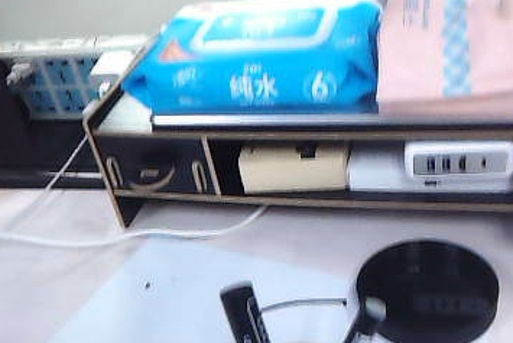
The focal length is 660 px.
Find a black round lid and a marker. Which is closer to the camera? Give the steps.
Black round lid: at (437, 288), depth: about 49.0 cm
Marker: at (373, 310), depth: about 31.6 cm
Depths: 31.6 < 49.0
Closer: marker
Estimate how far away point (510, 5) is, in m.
0.458
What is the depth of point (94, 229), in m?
0.634
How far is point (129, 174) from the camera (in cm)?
57.8
